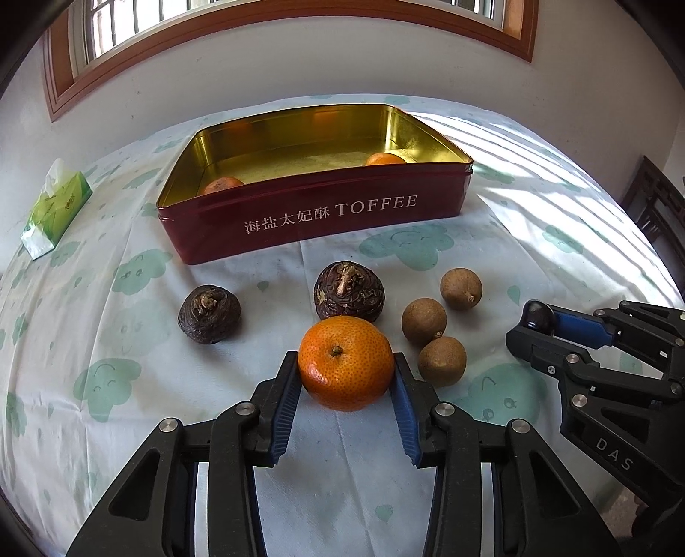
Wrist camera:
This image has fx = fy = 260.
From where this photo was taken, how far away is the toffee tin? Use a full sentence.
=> In this image, the depth of the toffee tin is roughly 17.0 centimeters.
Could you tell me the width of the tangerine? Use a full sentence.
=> The estimated width of the tangerine is 3.9 centimeters.
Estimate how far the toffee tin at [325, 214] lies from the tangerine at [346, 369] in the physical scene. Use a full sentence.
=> Measured in 3D, the distance from the tangerine to the toffee tin is 11.0 centimeters.
